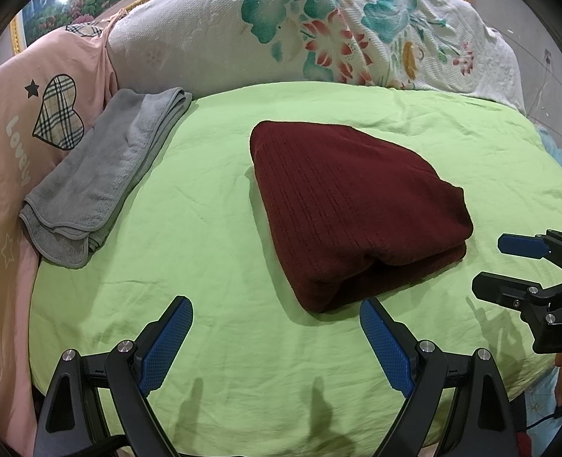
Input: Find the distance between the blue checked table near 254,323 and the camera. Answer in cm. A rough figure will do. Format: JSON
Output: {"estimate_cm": null}
Input: Straight-line distance, the folded grey towel near 103,171 to the spot at 240,369? Answer in cm. A rough figure will do. Format: JSON
Output: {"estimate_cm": 41}
Input: Does the dark red knitted garment near 350,212 fall at a range of less than 40 centimetres from the camera? Format: JSON
Output: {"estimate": true}
Input: Let me know the depth of the green sheet near 214,246. Answer in cm. A rough figure will do. Format: JSON
Output: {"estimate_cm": 25}
